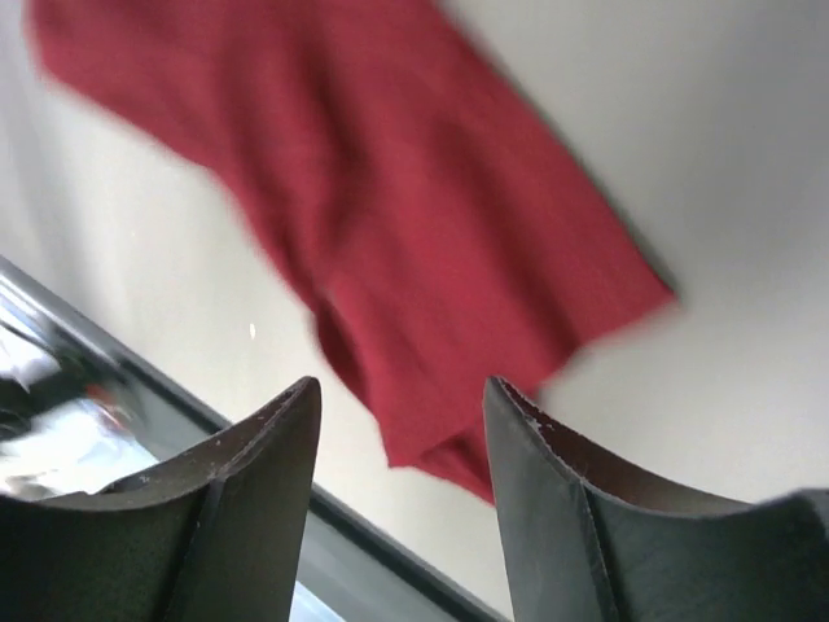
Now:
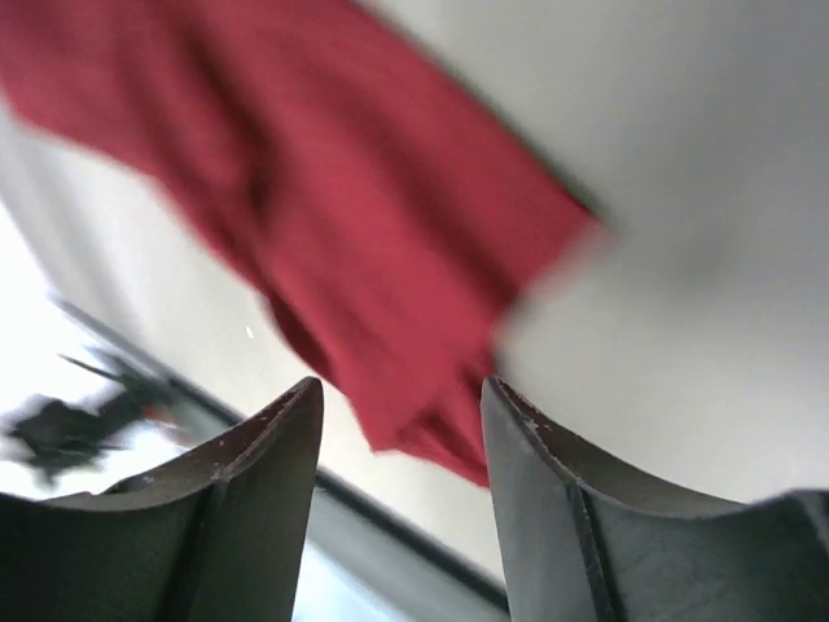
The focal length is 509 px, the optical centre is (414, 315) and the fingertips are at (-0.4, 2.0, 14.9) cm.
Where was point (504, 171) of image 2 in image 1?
[591, 235]
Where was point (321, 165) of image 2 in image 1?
[413, 198]
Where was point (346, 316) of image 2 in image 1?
[397, 340]
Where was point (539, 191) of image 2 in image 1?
[620, 258]
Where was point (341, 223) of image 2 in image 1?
[417, 254]
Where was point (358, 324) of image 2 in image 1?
[408, 349]
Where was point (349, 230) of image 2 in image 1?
[423, 261]
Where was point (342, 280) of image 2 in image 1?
[403, 307]
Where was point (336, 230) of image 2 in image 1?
[409, 258]
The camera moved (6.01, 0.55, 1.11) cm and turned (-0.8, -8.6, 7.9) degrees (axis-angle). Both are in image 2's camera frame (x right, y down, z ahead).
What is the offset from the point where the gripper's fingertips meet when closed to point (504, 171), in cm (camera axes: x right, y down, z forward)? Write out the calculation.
Match in image 1: (591, 235)
Lens distortion: small
Corrected for the turn = (591, 235) rotated by (0.8, 8.6, -7.9) degrees = (668, 191)
Shift in x = 668 - 504 = 164 px
Pixels from centre = 668 - 414 = 254 px
Depth = (focal length × move right - pixels from centre × move ahead) / shift = (509 × 6.01 - 254 × 1.11) / 164 = (3059.09 - 281.94) / 164 = 2777.15 / 164 = 16.9 cm
Right of the camera = (x - centre x) × depth / focal length = (504 - 414) × 16.9 / 509 = 3.0 cm
Down from the camera = (y - centre y) × depth / focal length = (171 - 315) × 16.9 / 509 = -4.8 cm
Offset = (right, down, depth) - fingertips = (3.0, -4.8, 16.9) - (-0.4, 2.0, 14.9) = (3.4, -6.8, 2.0) cm
If I closed now, would that point be between the fingertips? no
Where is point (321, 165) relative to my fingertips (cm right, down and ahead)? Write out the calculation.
Match in image 1: (413, 198)
Lens distortion: small
Corrected for the turn = (413, 198) rotated by (0.8, 8.6, -7.9) degrees = (473, 185)
Shift in x = 473 - 321 = 152 px
Pixels from centre = 473 - 414 = 59 px
Depth = (focal length × move right - pixels from centre × move ahead) / shift = (509 × 6.01 - 59 × 1.11) / 152 = (3059.09 - 65.49) / 152 = 2993.6 / 152 = 19.7 cm
Right of the camera = (x - centre x) × depth / focal length = (321 - 414) × 19.7 / 509 = -3.6 cm
Down from the camera = (y - centre y) × depth / focal length = (165 - 315) × 19.7 / 509 = -5.8 cm
Offset = (right, down, depth) - fingertips = (-3.6, -5.8, 19.7) - (-0.4, 2.0, 14.9) = (-3.2, -7.8, 4.8) cm
If I closed now, would that point be between the fingertips? no
